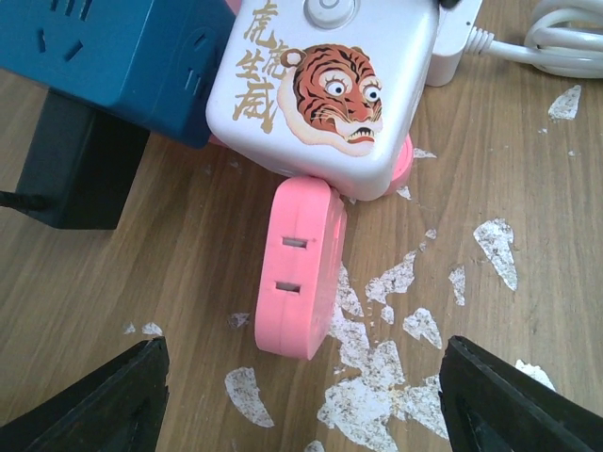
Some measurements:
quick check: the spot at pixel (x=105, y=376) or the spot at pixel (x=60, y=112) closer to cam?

The spot at pixel (x=105, y=376).

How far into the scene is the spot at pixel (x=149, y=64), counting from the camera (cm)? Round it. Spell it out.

Twelve centimetres.

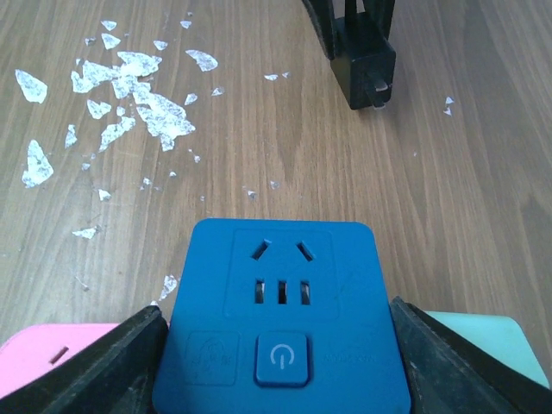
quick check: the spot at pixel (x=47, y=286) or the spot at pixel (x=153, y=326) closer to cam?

The spot at pixel (x=153, y=326).

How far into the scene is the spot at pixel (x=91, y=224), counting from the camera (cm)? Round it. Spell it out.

Nineteen centimetres.

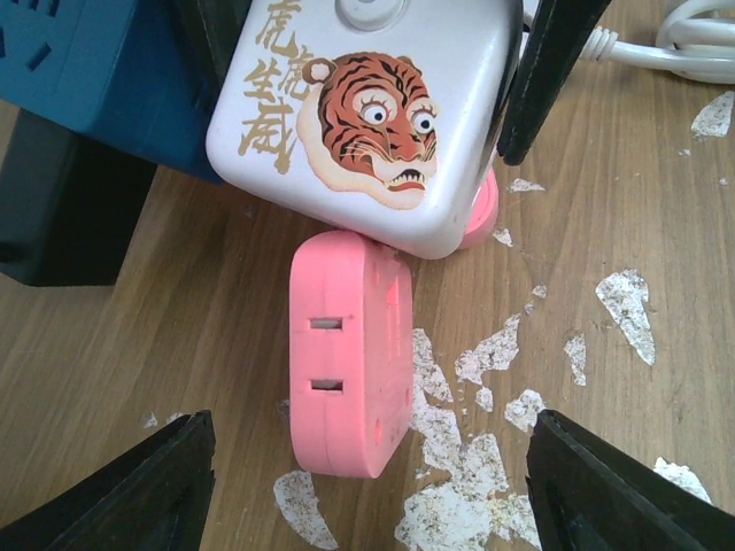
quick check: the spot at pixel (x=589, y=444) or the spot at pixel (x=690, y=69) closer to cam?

The spot at pixel (x=589, y=444).

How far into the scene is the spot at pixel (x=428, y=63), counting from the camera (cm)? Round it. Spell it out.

Nine centimetres.

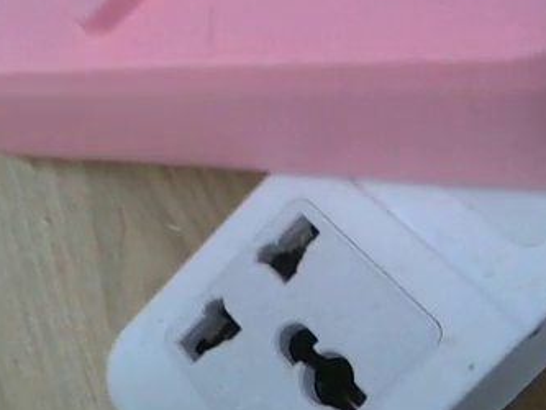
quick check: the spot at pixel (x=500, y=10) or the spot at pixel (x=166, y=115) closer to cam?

The spot at pixel (x=500, y=10).

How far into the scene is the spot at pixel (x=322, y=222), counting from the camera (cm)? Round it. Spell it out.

Ten centimetres.

